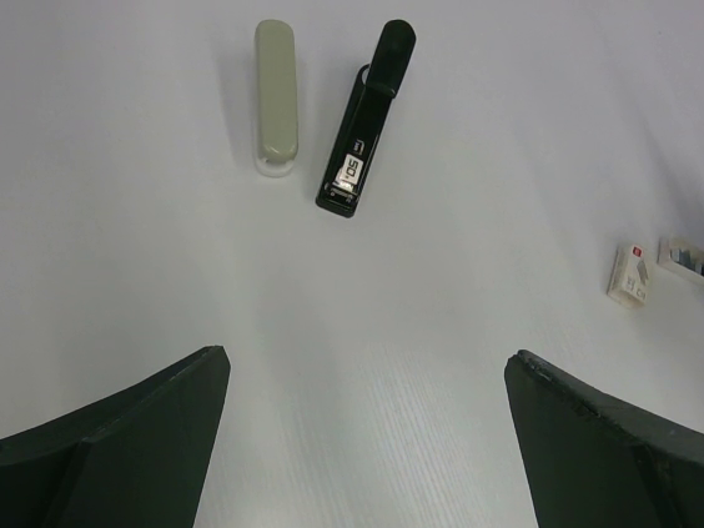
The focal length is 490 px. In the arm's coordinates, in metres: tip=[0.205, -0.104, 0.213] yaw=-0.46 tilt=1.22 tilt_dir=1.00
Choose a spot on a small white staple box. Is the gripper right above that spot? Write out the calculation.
Small white staple box: at (630, 280)
Going straight down, the gripper lands at: (281, 421)
Gap right in the picture: about 0.301 m
Gap up in the picture: about 0.127 m
Picture right, in the arm's axes = (cos(yaw), sin(yaw)) = (cos(-0.46), sin(-0.46)) = (0.896, -0.444)
Picture up, in the arm's axes = (-sin(yaw), cos(yaw)) = (0.444, 0.896)
Move = gap right * picture right + gap up * picture up = 0.301 * (0.896, -0.444) + 0.127 * (0.444, 0.896) = (0.326, -0.020) m
Target = tip + move = (0.205, -0.104) + (0.326, -0.020) = (0.531, -0.124) m
Distance to move = sqrt(0.326^2 + (-0.020)^2) = 0.327 m
Lined up (within 0.02 m)? 0.327 >= 0.02, so no
